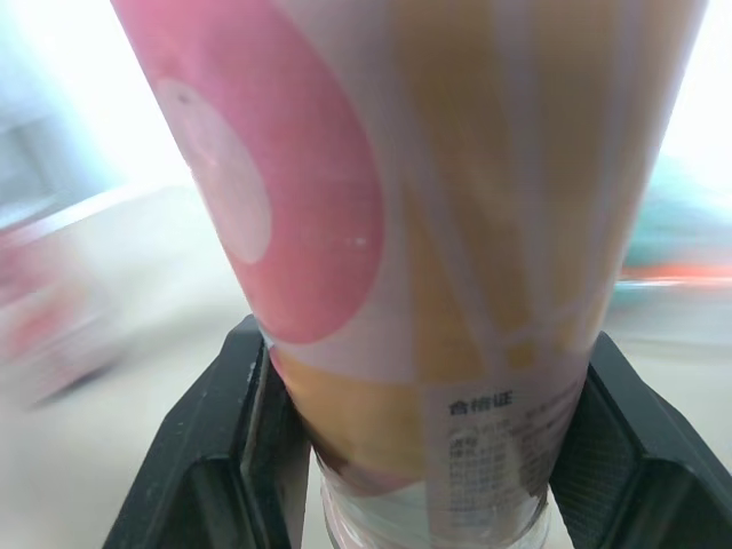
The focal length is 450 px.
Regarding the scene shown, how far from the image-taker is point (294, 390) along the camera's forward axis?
0.206 feet

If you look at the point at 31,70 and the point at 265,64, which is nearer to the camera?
the point at 265,64

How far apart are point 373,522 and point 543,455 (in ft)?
0.09

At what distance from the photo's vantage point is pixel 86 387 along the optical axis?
14.42 inches

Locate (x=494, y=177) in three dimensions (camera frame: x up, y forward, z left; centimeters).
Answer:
(1.1, 5.0, -1.4)

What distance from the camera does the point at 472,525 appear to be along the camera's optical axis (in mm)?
66

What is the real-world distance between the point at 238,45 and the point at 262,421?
4.5cm

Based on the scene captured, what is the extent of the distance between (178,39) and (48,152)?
1.00 metres

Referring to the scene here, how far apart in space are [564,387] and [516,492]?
0.02m

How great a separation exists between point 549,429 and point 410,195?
0.125ft

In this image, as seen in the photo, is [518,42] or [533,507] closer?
[518,42]

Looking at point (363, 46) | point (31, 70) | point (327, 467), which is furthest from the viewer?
point (31, 70)

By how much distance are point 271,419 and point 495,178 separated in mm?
42

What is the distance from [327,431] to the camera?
0.206 feet

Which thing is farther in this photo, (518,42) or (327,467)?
(327,467)

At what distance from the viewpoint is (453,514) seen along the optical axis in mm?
64

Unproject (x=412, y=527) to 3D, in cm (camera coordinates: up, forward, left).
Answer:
(-3.8, 6.7, -0.7)

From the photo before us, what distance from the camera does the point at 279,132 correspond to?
4.9 centimetres

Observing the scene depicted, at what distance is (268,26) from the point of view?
0.04m

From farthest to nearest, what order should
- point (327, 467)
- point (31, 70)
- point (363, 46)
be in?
point (31, 70)
point (327, 467)
point (363, 46)

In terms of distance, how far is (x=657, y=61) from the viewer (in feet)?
0.15

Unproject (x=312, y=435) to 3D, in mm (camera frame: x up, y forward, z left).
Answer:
(-24, 67, 8)

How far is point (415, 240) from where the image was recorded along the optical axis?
0.176 feet
